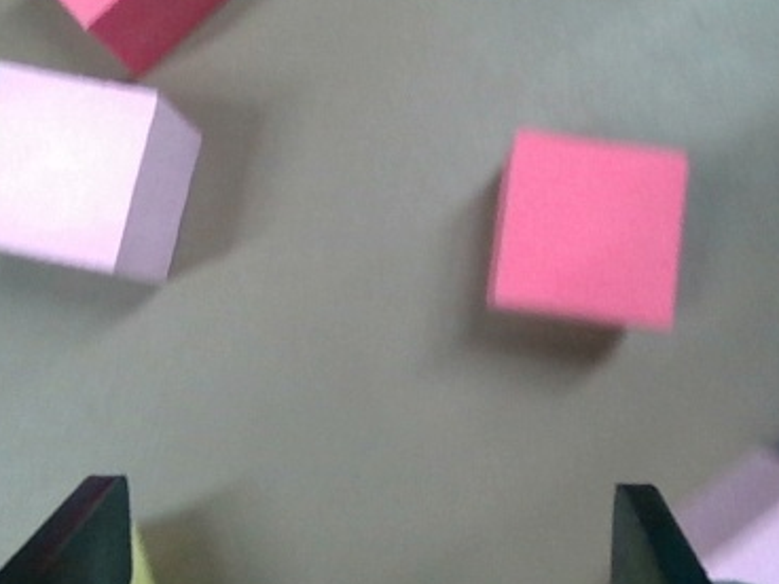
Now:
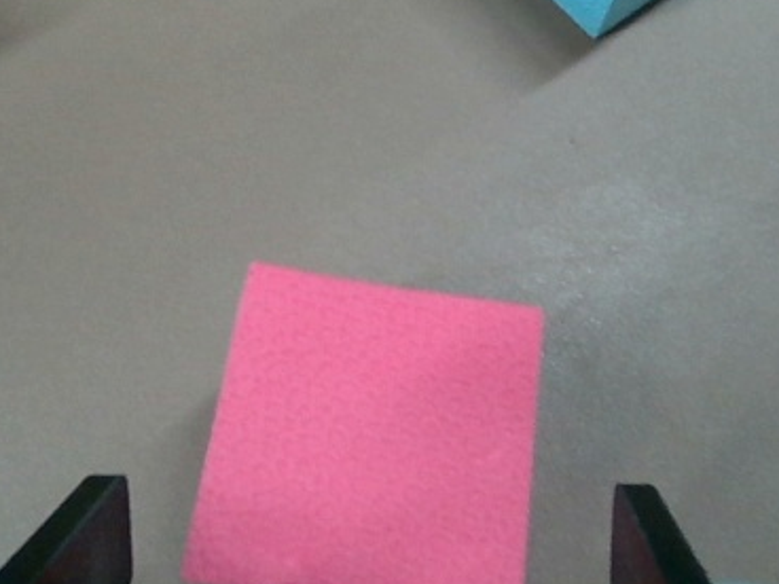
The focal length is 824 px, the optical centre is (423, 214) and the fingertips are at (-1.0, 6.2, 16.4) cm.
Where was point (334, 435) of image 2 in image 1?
[568, 229]
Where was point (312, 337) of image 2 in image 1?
[554, 172]
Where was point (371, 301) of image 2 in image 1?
[587, 151]
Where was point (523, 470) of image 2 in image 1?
[673, 246]
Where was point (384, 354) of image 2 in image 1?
[595, 182]
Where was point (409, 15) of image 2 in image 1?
out of view
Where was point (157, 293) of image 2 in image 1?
[425, 132]
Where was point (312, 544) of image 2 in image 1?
[558, 286]
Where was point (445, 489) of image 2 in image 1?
[629, 256]
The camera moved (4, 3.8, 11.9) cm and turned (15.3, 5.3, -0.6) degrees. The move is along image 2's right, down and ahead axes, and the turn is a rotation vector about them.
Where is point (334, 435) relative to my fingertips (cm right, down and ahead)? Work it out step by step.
Match in image 1: (568, 229)
Lens distortion: small
Without the rotation = (568, 229) rotated by (-15.3, -5.3, 0.6) degrees = (493, 455)
Disparity in x = 493 − 334 = 159 px
Pixels from centre = 493 − 423 = 70 px
Depth = (focal length × move right − pixels from centre × move ahead) ÷ disparity = (824 × 4 − 70 × 11.9) ÷ 159 = (3296 − 833) ÷ 159 = 2463 ÷ 159 = 15.5 cm
Right of the camera = (x − centre x) × depth ÷ focal length = (334 − 423) × 15.5 ÷ 824 = -1.7 cm
Down from the camera = (y − centre y) × depth ÷ focal length = (435 − 214) × 15.5 ÷ 824 = 4.2 cm
From the fingertips = (right, down, depth) − fingertips = (-1.7, 4.2, 15.5) − (-1.0, 6.2, 16.4) = (-0.7, -2.0, -0.9) cm
Between the fingers? no
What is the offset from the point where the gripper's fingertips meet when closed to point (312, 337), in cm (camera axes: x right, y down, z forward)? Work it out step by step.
Match in image 1: (554, 172)
Lens distortion: small
Without the rotation = (554, 172) rotated by (-15.3, -5.3, 0.6) degrees = (478, 395)
Disparity in x = 478 − 312 = 166 px
Pixels from centre = 478 − 423 = 55 px
Depth = (focal length × move right − pixels from centre × move ahead) ÷ disparity = (824 × 4 − 55 × 11.9) ÷ 166 = (3296 − 654.5) ÷ 166 = 2641.5 ÷ 166 = 15.9 cm
Right of the camera = (x − centre x) × depth ÷ focal length = (312 − 423) × 15.9 ÷ 824 = -2.1 cm
Down from the camera = (y − centre y) × depth ÷ focal length = (337 − 214) × 15.9 ÷ 824 = 2.4 cm
From the fingertips = (right, down, depth) − fingertips = (-2.1, 2.4, 15.9) − (-1.0, 6.2, 16.4) = (-1.1, -3.8, -0.5) cm
Between the fingers? no
